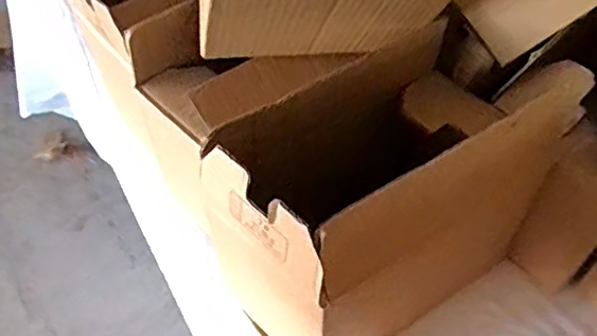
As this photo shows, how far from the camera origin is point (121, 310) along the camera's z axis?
123.9cm

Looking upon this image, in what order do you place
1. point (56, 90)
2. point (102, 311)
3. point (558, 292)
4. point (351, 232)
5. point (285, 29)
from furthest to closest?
1. point (56, 90)
2. point (102, 311)
3. point (558, 292)
4. point (285, 29)
5. point (351, 232)

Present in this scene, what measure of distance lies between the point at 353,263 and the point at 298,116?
0.405 ft

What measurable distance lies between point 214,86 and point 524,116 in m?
0.239

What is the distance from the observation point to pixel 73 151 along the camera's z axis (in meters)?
1.527

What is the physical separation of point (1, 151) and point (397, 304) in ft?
4.287

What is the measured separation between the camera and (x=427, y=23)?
47.3 cm

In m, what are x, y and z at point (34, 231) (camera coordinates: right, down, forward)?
(-0.593, 0.143, 1.337)

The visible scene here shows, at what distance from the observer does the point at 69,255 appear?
1.312 meters

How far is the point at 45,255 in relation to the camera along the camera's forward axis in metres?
1.290

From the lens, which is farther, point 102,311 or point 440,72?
point 102,311

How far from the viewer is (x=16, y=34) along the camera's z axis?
1.288m

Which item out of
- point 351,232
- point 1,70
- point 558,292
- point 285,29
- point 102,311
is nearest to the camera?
point 351,232

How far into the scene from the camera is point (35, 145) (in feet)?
5.009

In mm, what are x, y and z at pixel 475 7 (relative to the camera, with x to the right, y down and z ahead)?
(146, -132, 503)

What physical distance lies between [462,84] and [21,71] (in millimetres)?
1081

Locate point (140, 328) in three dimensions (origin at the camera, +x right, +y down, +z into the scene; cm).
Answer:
(-32.6, 33.0, 122.5)

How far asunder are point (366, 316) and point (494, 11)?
26.6 centimetres

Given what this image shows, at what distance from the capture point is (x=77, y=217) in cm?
139.0

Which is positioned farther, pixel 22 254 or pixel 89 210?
pixel 89 210

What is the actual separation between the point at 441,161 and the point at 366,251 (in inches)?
3.03

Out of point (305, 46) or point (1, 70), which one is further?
point (1, 70)

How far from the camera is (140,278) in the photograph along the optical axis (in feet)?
4.225
